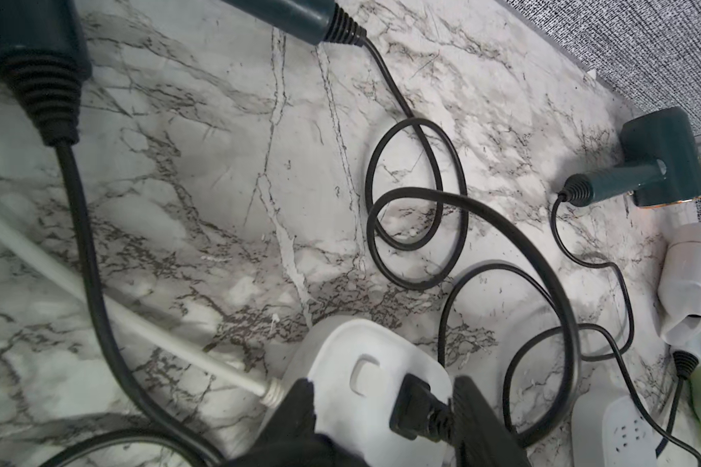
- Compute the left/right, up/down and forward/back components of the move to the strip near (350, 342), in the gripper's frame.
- 1.1 cm left; 2.7 cm down; 4.0 cm forward
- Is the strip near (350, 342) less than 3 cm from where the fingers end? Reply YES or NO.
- NO
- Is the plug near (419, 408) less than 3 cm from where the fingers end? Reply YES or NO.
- NO
